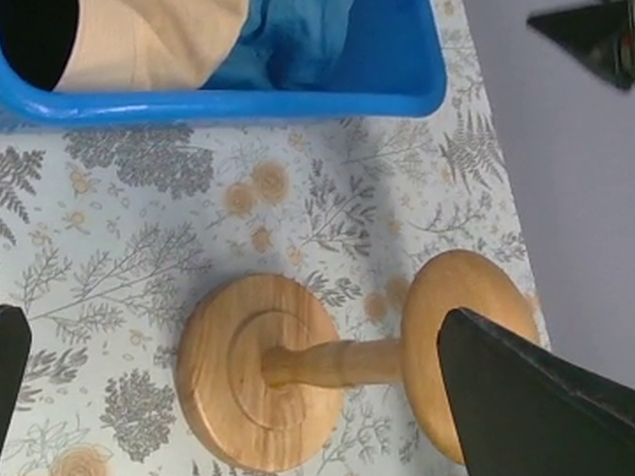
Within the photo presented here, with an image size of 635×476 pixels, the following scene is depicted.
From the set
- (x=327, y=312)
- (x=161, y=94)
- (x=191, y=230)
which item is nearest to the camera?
(x=161, y=94)

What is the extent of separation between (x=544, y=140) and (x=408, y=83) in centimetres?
36.2

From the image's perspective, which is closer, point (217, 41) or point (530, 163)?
point (217, 41)

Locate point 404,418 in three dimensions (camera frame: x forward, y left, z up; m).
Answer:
(0.662, -0.081, -0.171)

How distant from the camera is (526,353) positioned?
0.12 m

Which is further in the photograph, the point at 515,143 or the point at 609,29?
the point at 515,143

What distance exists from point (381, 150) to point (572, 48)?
256 millimetres

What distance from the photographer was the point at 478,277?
1.301 feet

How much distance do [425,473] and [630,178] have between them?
421mm

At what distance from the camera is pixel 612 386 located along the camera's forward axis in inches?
4.15

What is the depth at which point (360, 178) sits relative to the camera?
687 mm

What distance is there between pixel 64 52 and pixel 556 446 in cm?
34.9

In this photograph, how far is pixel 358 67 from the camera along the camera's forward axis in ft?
2.05

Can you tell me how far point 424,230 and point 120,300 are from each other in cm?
36.0

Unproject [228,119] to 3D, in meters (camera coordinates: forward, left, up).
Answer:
(0.432, 0.057, 0.075)

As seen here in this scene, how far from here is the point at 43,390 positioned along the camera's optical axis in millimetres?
437

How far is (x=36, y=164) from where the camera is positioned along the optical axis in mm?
462

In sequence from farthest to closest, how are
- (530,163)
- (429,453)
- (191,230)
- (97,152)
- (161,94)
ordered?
(530,163) → (429,453) → (191,230) → (97,152) → (161,94)

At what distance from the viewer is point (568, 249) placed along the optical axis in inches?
35.03

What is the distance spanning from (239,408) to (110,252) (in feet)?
0.49

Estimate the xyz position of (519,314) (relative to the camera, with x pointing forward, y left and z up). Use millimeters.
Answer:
(404, -114, -44)

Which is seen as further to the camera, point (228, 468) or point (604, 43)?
point (228, 468)

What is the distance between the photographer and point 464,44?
0.87m
